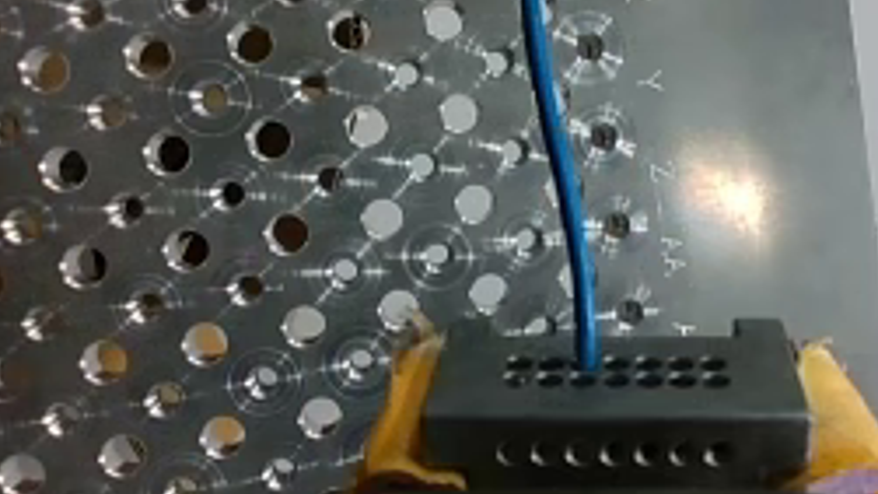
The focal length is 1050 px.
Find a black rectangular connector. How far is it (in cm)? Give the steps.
Location: (690, 418)
Edge pixels: (424, 407), (802, 402)
Size in pixels = √((802 − 424)² + (407 − 402)²) = 378 px
Actual size ≈ 3.8 cm
Distance from the camera = focal length × actual size ÷ size in pixels = 1050 × 3.8 ÷ 378 = 10.6 cm
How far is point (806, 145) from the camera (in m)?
0.242
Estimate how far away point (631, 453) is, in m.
0.105
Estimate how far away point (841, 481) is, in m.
0.107
